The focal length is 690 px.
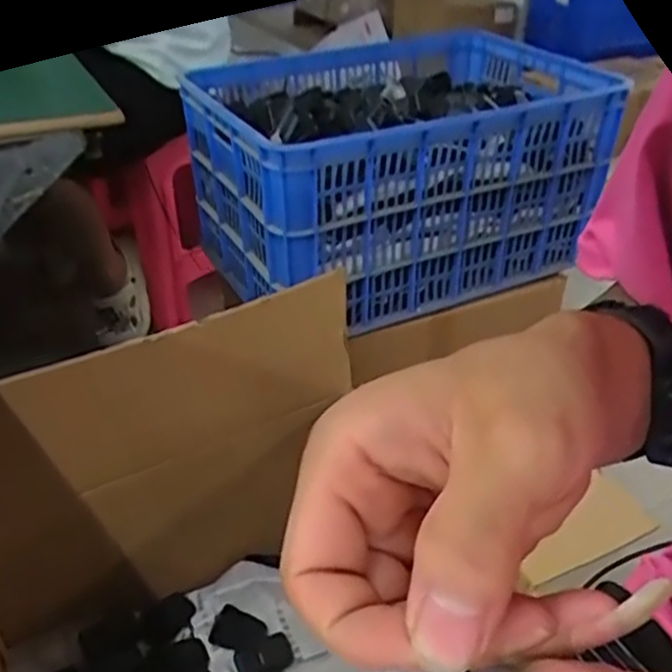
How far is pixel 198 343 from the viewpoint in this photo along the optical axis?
726 mm

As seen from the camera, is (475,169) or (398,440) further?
(475,169)

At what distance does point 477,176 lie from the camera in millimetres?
943

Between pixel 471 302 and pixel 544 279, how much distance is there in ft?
0.452

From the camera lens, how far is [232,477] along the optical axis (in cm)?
85.9

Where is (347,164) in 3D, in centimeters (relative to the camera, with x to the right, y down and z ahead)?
(1.4, -20.6, 82.9)

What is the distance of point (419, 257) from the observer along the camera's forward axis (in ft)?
3.183

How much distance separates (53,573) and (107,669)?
0.138 m

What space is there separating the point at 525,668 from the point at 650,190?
0.712ft

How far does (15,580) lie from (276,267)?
472mm

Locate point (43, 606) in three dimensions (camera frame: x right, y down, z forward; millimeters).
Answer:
(-345, 318, 813)

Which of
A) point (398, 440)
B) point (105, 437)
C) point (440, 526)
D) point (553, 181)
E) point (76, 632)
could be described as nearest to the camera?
point (440, 526)

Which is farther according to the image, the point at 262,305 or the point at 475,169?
the point at 475,169

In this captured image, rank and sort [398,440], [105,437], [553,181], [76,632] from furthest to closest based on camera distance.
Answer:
[553,181]
[76,632]
[105,437]
[398,440]

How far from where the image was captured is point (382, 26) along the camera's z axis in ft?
6.072

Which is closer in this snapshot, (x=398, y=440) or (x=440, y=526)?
(x=440, y=526)

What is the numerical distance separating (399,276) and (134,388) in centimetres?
40.9

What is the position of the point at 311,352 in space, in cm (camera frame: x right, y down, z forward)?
(-3.0, 2.0, 83.1)

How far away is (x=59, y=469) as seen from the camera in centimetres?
73.8

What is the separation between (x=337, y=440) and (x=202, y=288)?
1.358 metres

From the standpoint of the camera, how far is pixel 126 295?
153.2 centimetres

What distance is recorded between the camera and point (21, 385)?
663 mm

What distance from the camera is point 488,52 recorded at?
1197mm
